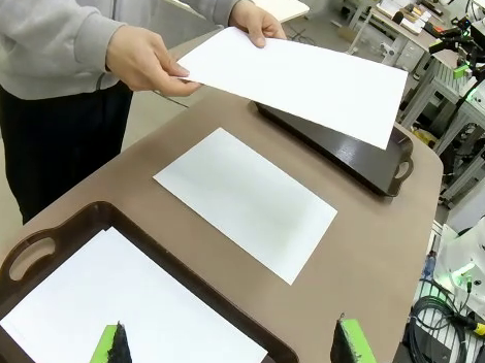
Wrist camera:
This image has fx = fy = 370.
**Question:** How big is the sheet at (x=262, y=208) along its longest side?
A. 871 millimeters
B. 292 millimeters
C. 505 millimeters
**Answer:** B

